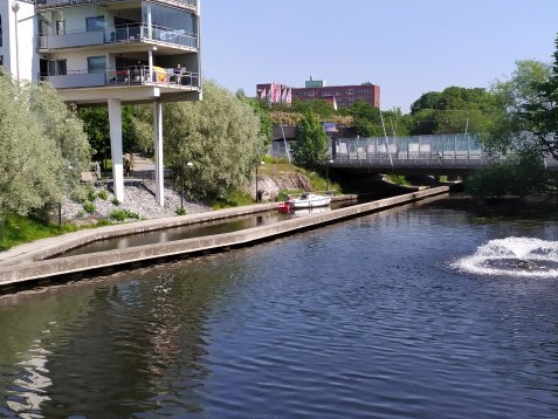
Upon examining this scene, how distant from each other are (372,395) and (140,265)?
20.6m

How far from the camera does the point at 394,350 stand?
1766 cm

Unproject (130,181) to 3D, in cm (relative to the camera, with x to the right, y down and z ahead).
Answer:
(-1209, -227, 5601)

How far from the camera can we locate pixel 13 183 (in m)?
33.0

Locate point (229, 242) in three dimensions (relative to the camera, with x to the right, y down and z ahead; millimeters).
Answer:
(-2771, 1901, 38670)

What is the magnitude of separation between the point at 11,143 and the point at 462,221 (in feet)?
108

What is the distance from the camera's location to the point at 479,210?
202 ft

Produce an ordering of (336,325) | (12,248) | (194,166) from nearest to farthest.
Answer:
(336,325) → (12,248) → (194,166)

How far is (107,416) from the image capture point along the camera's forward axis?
14.1 m

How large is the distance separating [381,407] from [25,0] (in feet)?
150

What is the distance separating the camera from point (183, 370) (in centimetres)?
1684

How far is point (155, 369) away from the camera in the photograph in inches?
672

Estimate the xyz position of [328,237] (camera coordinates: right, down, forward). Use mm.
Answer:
(3241, 1801, 43770)

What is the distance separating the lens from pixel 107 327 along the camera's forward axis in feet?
70.2

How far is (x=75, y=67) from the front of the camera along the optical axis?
50.8 meters

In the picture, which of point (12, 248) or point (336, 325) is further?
point (12, 248)

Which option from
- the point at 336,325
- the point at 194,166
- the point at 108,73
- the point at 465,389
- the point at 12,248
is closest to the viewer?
the point at 465,389

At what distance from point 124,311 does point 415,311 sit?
9898 mm

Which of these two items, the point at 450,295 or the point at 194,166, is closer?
the point at 450,295

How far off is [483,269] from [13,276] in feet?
64.3

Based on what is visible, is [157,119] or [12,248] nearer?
[12,248]

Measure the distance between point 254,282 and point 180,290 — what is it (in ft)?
10.3

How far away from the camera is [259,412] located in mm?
13751
